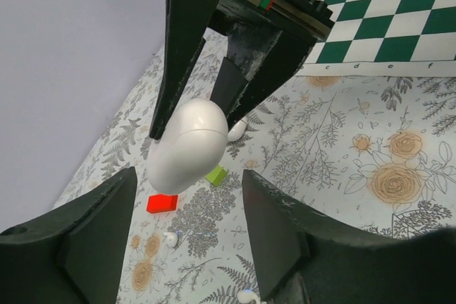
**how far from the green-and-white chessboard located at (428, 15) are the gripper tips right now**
About 37 cm

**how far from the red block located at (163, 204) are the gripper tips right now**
About 31 cm

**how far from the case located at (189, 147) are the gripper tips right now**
About 2 cm

